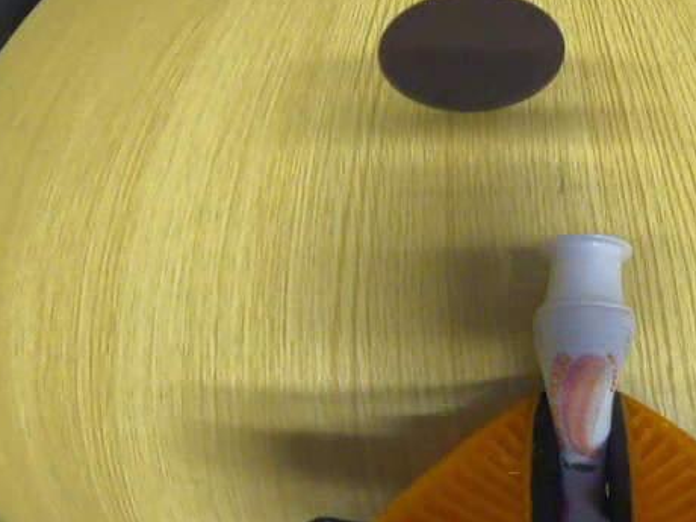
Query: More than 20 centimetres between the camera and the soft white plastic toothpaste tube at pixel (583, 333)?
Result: Nope
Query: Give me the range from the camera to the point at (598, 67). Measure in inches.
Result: 7.9 inches
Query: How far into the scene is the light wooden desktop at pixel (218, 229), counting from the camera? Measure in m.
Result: 0.223 metres
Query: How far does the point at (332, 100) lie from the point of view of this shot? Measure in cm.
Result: 23.2 centimetres
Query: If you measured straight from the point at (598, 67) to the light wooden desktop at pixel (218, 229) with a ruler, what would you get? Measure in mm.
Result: 207 millimetres
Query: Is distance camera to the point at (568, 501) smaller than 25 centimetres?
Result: Yep
